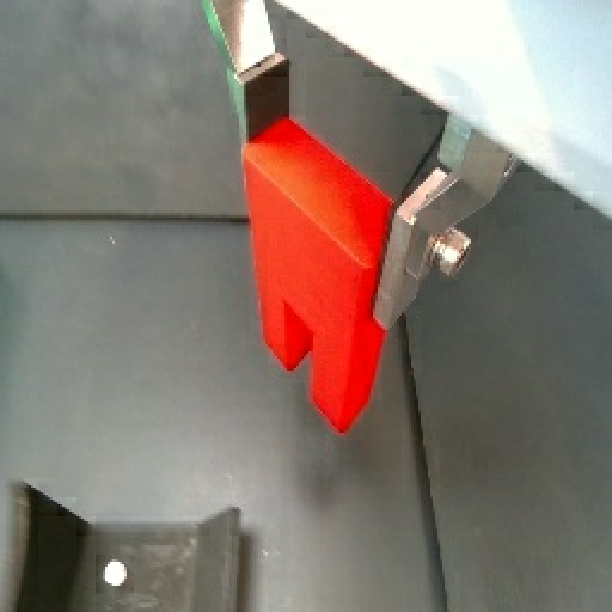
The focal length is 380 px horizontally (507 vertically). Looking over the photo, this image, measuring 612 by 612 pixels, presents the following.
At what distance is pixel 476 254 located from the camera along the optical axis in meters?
0.267

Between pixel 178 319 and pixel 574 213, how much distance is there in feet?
0.941

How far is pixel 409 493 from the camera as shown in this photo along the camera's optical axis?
249mm

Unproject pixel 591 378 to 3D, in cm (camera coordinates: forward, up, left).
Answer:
(19.4, -2.8, -15.3)

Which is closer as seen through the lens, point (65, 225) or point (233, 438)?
point (233, 438)

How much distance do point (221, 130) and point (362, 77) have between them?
0.428 feet

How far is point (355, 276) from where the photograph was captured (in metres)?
0.129

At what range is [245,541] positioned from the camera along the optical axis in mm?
237

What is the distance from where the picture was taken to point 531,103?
0.061 meters

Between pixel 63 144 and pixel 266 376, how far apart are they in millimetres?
256

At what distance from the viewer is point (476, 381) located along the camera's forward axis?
0.238 m

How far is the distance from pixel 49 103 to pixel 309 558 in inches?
14.44

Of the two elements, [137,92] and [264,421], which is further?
[137,92]

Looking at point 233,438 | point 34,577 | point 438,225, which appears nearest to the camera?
point 438,225

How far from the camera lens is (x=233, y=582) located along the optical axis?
19.7 cm

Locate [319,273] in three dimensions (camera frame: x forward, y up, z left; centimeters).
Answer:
(14.4, 1.0, -0.8)

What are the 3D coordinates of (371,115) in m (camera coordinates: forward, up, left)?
(0.332, 0.129, -0.065)

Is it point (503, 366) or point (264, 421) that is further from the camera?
point (264, 421)

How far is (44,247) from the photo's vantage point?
13.78 inches

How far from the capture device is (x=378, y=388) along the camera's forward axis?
0.927 ft

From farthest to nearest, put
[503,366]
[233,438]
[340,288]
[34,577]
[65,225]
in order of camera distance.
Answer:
[65,225], [233,438], [503,366], [34,577], [340,288]

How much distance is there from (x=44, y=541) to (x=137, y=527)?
0.053 m

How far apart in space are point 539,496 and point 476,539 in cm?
3.8
